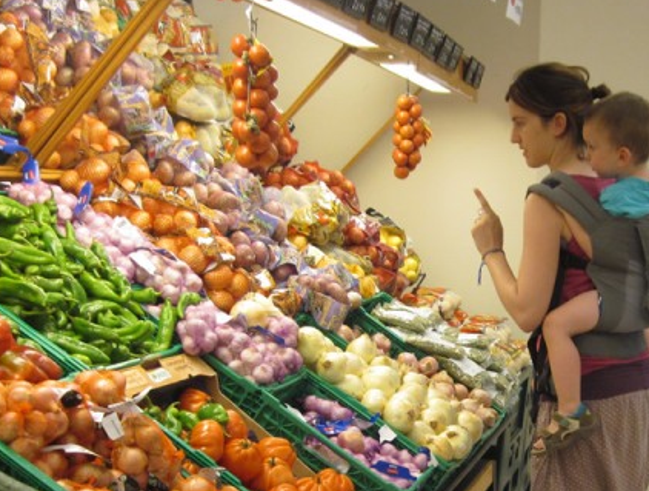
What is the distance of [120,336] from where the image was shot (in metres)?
3.11

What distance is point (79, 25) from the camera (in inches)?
174

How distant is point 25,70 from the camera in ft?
12.9

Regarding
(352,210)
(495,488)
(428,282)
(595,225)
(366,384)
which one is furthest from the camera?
(428,282)

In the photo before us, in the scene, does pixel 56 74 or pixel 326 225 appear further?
pixel 326 225

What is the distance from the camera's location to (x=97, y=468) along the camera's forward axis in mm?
2242

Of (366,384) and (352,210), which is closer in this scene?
(366,384)

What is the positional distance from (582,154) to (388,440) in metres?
1.36

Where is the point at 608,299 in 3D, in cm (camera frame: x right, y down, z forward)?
(89, 17, 289)

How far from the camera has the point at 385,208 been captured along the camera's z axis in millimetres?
7840

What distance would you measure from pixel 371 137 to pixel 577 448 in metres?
4.97

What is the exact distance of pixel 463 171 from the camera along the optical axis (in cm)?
753

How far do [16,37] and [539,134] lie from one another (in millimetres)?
2349

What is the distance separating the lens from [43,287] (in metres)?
3.07

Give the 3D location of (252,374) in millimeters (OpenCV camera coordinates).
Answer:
(-272, 490, 3419)

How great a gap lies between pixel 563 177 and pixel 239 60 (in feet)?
5.66

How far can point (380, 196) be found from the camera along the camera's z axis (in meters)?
7.86

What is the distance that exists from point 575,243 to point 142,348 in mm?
1541

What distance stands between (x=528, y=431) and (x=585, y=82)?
3.21 metres

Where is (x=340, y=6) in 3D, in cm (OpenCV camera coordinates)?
(7, -107, 400)

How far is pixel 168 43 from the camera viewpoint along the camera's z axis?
5.30m

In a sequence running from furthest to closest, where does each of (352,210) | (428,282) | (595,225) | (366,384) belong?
(428,282) > (352,210) > (366,384) > (595,225)

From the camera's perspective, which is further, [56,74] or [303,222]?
[303,222]
